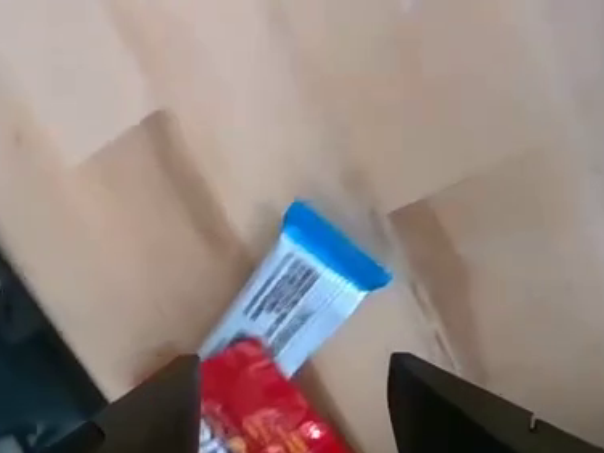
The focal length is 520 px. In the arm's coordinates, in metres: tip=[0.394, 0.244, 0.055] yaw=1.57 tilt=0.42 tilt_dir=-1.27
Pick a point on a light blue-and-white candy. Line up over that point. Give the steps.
Light blue-and-white candy: at (302, 289)
Going straight down, the gripper lands at: (356, 281)
Error right in the picture ≈ -0.016 m
Error up in the picture ≈ -0.006 m
Picture right, in the arm's axes = (cos(yaw), sin(yaw)) = (cos(1.57), sin(1.57)) = (0.001, 1.000)
Picture up, in the arm's axes = (-sin(yaw), cos(yaw)) = (-1.000, 0.001)
Move = error right × picture right + error up × picture up = -0.016 × (0.001, 1.000) + (-0.006) × (-1.000, 0.001) = (0.006, -0.016) m
New position = tip + move = (0.394, 0.244) + (0.006, -0.016) = (0.400, 0.228) m
Distance to move = √(0.006² + (-0.016)²) = 0.017 m
Lined up before moving (within 0.02 m)? 0.017 < 0.02, so yes
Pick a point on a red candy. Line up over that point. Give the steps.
Red candy: at (267, 452)
Going straight down, the gripper lands at: (356, 281)
Error right in the picture ≈ -0.024 m
Error up in the picture ≈ -0.072 m
Picture right, in the arm's axes = (cos(yaw), sin(yaw)) = (cos(1.57), sin(1.57)) = (0.001, 1.000)
Picture up, in the arm's axes = (-sin(yaw), cos(yaw)) = (-1.000, 0.001)
Move = error right × picture right + error up × picture up = -0.024 × (0.001, 1.000) + (-0.072) × (-1.000, 0.001) = (0.072, -0.024) m
New position = tip + move = (0.394, 0.244) + (0.072, -0.024) = (0.466, 0.220) m
Distance to move = √(0.072² + (-0.024)²) = 0.076 m
Lined up before moving (within 0.02 m)? 0.076 ≥ 0.02, so no
